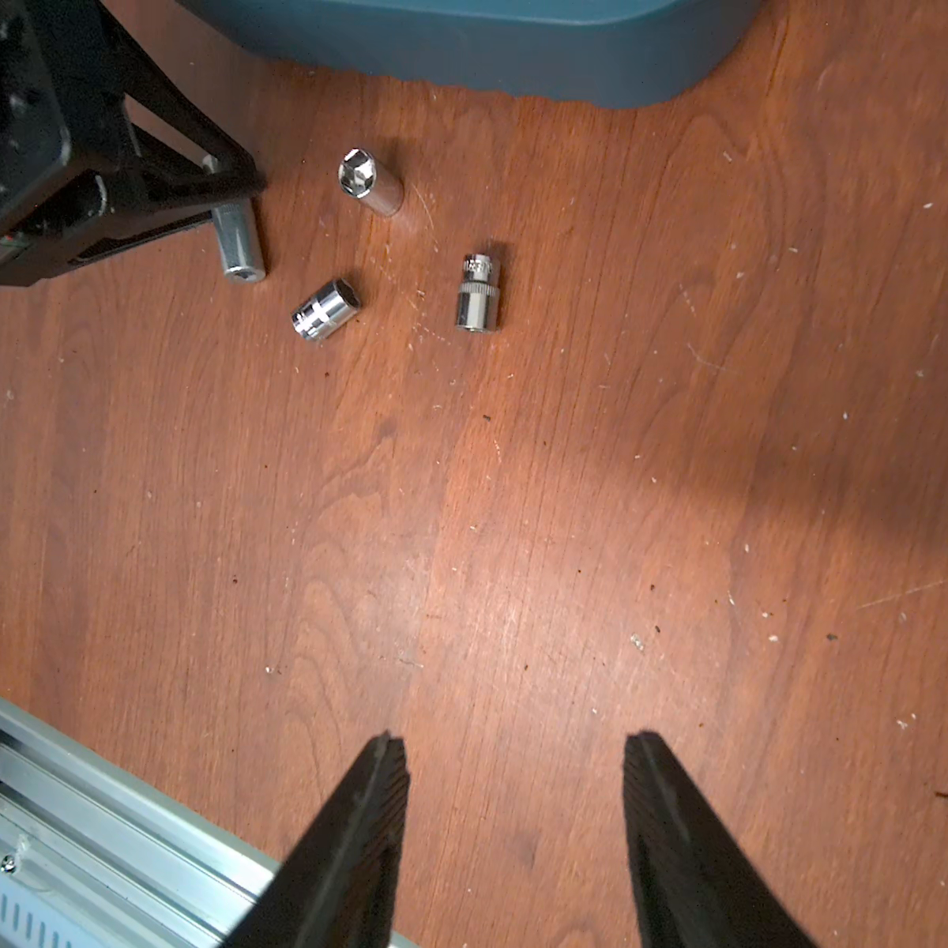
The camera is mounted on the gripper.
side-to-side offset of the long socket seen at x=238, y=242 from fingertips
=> Best guess: 12.4 centimeters left.
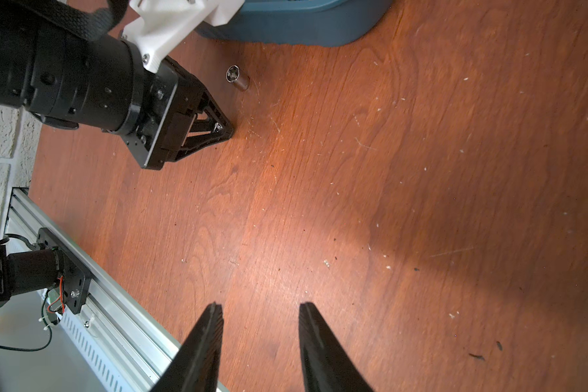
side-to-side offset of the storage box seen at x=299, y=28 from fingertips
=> Best guess: 2.6 centimeters right.
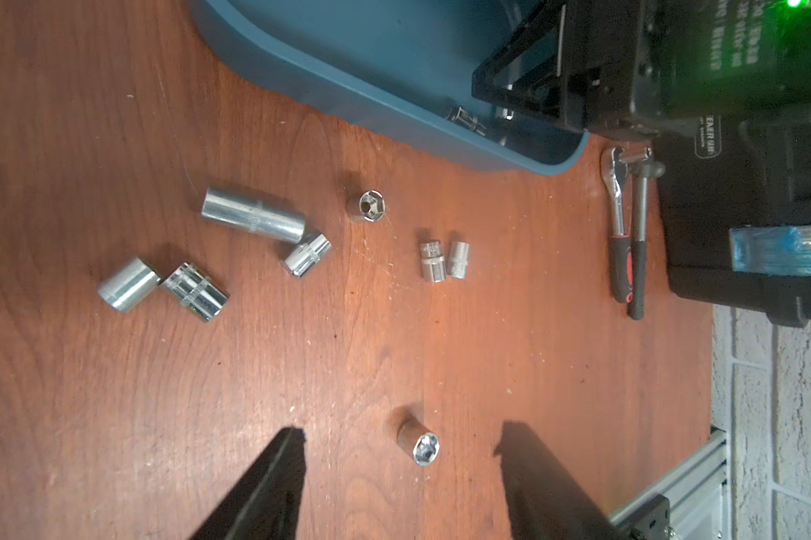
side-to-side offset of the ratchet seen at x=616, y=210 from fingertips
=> Best guess: 21.8 centimeters right.
